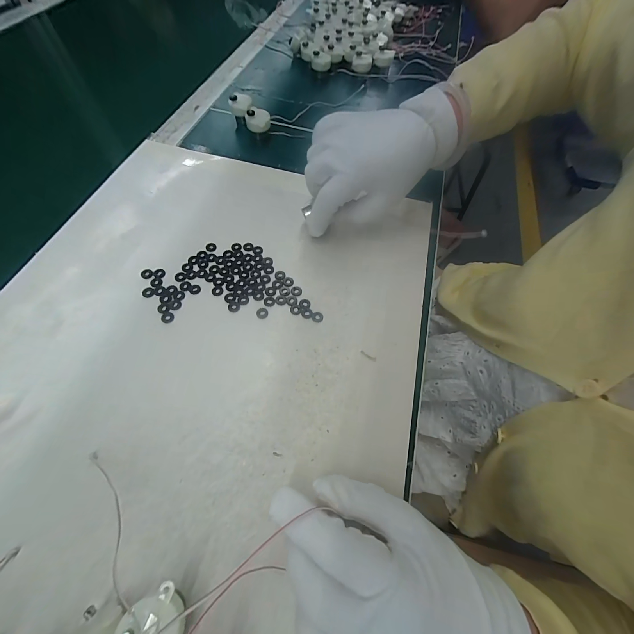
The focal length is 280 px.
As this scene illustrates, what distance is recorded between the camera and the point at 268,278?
0.910 ft

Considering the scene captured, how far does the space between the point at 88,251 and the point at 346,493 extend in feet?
1.063

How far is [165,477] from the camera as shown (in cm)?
19.8

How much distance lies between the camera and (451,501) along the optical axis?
0.342m

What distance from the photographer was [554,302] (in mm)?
200

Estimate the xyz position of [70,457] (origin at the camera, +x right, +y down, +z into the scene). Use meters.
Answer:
(-0.178, 0.101, 0.199)

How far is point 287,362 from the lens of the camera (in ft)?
0.790

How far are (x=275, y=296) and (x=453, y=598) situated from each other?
23.5 centimetres

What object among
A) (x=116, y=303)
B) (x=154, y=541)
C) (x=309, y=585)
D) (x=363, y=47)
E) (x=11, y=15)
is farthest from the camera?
(x=11, y=15)

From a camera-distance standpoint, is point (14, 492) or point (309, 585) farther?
point (14, 492)

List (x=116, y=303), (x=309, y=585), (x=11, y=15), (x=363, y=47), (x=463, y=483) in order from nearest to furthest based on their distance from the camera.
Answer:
(x=309, y=585) → (x=116, y=303) → (x=463, y=483) → (x=363, y=47) → (x=11, y=15)

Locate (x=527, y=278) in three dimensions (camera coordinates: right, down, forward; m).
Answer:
(0.177, -0.033, 0.233)

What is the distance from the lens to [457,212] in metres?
1.166

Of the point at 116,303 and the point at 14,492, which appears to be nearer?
the point at 14,492

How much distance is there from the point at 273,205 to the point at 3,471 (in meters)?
0.326

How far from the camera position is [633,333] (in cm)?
16.1

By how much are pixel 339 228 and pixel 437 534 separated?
0.894 feet

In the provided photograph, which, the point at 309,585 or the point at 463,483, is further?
the point at 463,483

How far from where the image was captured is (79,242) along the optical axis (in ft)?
0.932

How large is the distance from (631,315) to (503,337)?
8.4 centimetres

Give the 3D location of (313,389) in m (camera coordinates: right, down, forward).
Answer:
(-0.003, 0.061, 0.232)

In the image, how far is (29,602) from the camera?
16.5cm

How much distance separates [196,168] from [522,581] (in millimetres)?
506
